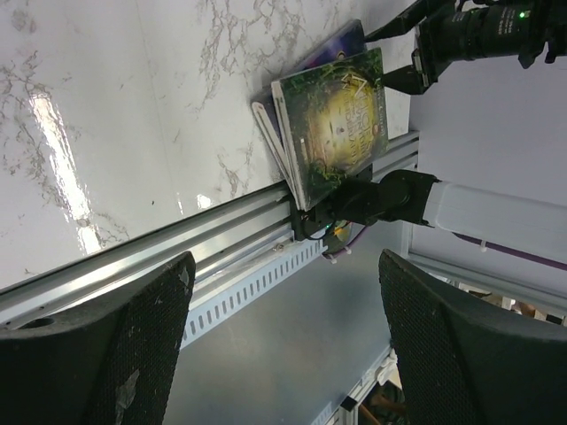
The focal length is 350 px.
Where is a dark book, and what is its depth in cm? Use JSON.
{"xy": [331, 104], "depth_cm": 42.8}
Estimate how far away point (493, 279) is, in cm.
70.4
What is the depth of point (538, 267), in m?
0.647
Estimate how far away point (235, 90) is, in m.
0.352
